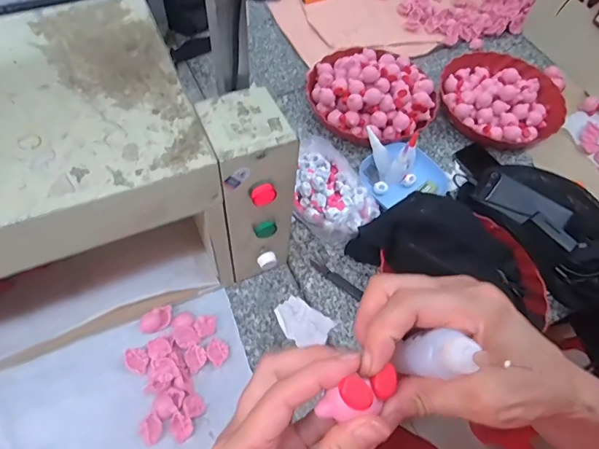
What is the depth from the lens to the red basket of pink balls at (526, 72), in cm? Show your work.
Edges: (441, 100), (565, 100)
Physical size across the line of sight ≈ 24.4 cm
Size in the image = 565 - 441 = 124 px
Focal length ≈ 420 px
Distance = focal length · physical size / size in the image = 420 · 24.4 / 124 = 82.6 cm
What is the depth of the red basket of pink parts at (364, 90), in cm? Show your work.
Edges: (306, 95), (437, 95)
Physical size across the line of sight ≈ 24.8 cm
Size in the image = 437 - 306 = 131 px
Distance = focal length · physical size / size in the image = 420 · 24.8 / 131 = 79.5 cm
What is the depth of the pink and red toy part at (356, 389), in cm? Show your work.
Edges: (314, 409), (397, 384)
Physical size across the line of sight ≈ 4.2 cm
Size in the image = √((397 - 314)² + (409 - 384)²) = 87 px
Distance = focal length · physical size / size in the image = 420 · 4.2 / 87 = 20.3 cm
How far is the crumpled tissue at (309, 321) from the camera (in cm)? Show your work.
Edges: (274, 309), (325, 343)
Physical size across the line of sight ≈ 8.9 cm
Size in the image = √((325 - 274)² + (343 - 309)²) = 61 px
Distance = focal length · physical size / size in the image = 420 · 8.9 / 61 = 61.3 cm
